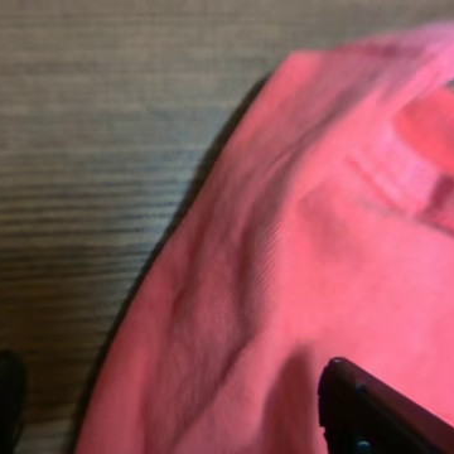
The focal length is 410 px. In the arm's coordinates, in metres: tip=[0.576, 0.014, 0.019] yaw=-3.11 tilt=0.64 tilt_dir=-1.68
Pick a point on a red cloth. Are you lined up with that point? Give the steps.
Red cloth: at (373, 240)
Spot straight below the gripper: (166, 364)
Offset right in the picture ≈ 0.056 m
Offset up in the picture ≈ 0.033 m
Picture right, in the arm's axes = (cos(yaw), sin(yaw)) = (cos(-3.11), sin(-3.11)) = (-1.000, -0.032)
Picture up, in the arm's axes = (-sin(yaw), cos(yaw)) = (0.032, -1.000)
Move = offset right × picture right + offset up × picture up = 0.056 × (-1.000, -0.032) + 0.033 × (0.032, -1.000) = (-0.055, -0.035) m
Target = tip + move = (0.576, 0.014) + (-0.055, -0.035) = (0.521, -0.021) m
Distance to move = √((-0.055)² + (-0.035)²) = 0.065 m
Lined up (within 0.02 m)? 0.065 ≥ 0.02, so no
